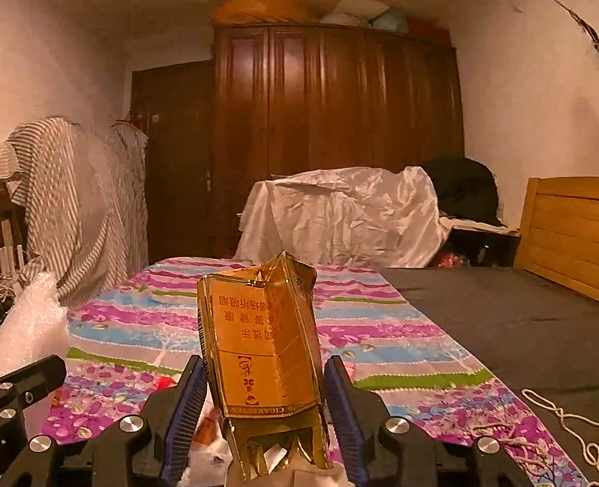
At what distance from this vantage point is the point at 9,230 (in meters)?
1.088

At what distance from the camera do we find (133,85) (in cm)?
237.2

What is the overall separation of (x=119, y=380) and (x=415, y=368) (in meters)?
0.487

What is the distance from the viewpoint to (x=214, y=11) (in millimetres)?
1863

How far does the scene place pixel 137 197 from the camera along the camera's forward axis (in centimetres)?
213.2

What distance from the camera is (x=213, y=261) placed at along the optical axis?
4.118ft

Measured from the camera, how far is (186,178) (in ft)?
8.131

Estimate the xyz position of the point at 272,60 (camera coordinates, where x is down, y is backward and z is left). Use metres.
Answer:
(-1.294, -1.988, 0.153)

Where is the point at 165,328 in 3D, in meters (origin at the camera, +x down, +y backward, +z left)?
(0.170, -0.599, 0.273)

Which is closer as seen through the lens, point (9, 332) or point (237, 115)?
point (9, 332)

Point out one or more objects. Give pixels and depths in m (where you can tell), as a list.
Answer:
- gold cigarette carton (265,364): 0.109 m
- dark blanket (524,323): 0.702 m
- bubble wrap (22,329): 0.125 m
- loose cord (577,436)

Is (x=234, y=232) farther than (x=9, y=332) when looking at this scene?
Yes

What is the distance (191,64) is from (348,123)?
146.5 centimetres

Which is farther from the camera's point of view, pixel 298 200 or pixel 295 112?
pixel 295 112

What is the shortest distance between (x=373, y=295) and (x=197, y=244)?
1.926 m

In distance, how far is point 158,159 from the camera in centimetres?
245.1

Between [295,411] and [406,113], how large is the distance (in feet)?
7.597

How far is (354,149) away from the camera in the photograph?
2073 millimetres
